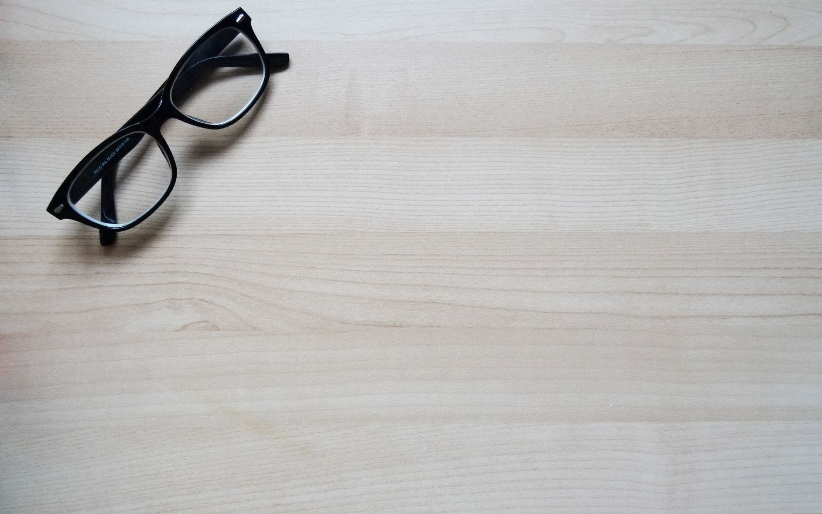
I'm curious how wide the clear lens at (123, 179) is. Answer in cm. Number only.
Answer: 5.1
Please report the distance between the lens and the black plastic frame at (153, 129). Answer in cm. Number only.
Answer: 34.0
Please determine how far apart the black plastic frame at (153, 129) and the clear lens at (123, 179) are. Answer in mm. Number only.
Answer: 32
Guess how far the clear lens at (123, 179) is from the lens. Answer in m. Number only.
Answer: 0.350
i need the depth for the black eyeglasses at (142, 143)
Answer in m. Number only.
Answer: 0.355
